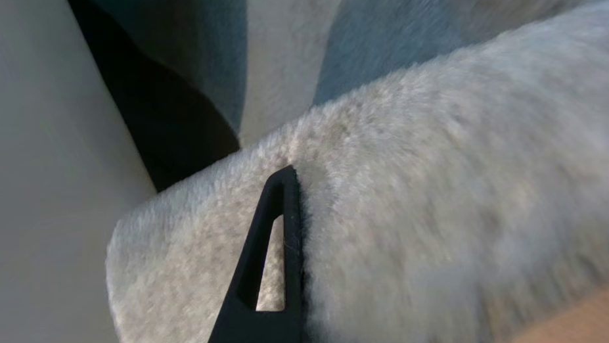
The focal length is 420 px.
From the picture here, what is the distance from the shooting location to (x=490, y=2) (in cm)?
21.7

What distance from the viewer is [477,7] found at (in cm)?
22.2

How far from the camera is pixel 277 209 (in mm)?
118

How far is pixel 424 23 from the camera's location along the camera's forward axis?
0.804 feet

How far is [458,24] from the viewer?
0.232 metres
